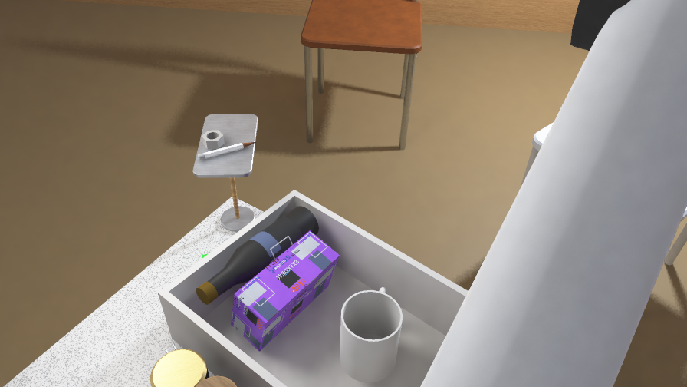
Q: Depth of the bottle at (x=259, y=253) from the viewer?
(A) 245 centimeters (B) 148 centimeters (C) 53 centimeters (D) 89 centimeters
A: (D)
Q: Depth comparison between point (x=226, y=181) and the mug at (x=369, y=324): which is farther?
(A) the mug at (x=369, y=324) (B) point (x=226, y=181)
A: (B)
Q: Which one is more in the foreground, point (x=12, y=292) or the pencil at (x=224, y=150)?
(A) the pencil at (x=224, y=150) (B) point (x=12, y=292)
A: (A)
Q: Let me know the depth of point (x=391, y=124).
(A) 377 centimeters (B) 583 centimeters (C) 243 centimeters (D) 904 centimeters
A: (C)
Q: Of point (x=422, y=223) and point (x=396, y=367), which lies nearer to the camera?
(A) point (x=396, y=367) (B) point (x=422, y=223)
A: (A)
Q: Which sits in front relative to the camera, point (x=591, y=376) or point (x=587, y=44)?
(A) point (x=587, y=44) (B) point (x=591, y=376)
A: (B)
